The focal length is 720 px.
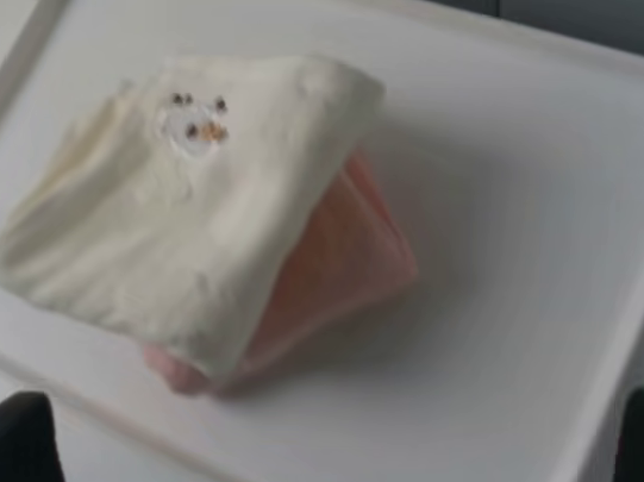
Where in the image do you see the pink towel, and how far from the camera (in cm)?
(341,263), 32.3 cm

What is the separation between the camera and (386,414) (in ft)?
1.07

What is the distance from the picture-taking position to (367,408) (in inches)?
12.95

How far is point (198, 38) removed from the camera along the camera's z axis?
1.258 ft

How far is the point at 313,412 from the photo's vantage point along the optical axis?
0.33 metres

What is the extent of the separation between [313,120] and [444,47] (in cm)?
9.5

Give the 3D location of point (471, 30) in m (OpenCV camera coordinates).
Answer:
(0.072, -0.102, 0.351)

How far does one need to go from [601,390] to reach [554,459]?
1.38 inches

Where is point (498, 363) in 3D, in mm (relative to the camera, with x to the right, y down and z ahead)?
(77, 53, 319)

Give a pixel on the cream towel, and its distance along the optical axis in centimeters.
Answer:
(193, 191), 30.4 centimeters

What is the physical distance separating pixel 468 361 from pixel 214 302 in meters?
0.12

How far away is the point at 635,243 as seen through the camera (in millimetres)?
315

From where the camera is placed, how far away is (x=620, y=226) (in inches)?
12.50

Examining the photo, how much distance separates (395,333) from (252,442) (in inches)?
3.27

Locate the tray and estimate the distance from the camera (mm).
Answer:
(525,299), 322 mm

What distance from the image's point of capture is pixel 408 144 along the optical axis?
0.35 meters

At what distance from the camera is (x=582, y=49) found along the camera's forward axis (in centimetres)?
33.8
